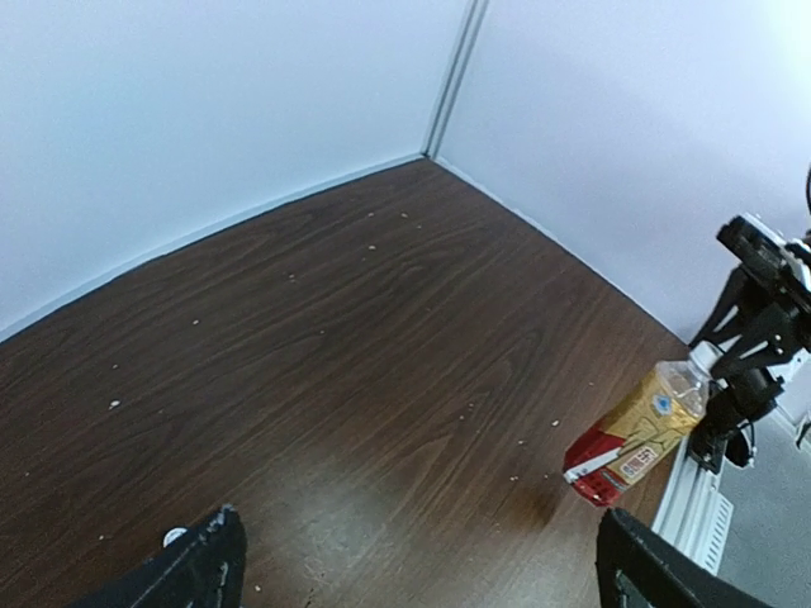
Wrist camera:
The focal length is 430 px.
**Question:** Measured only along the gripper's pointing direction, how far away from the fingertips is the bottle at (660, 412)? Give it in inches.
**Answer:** Approximately 7.3 inches.

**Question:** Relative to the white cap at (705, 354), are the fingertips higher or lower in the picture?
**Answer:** Lower.

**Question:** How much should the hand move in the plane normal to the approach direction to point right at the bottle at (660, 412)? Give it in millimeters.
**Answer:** 197 millimeters to the right, 110 millimeters down.

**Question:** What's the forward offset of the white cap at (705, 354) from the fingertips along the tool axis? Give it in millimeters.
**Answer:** Approximately 194 millimeters.

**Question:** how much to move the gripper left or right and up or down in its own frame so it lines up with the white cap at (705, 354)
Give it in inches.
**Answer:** 9.1 inches to the right, 2.4 inches down.

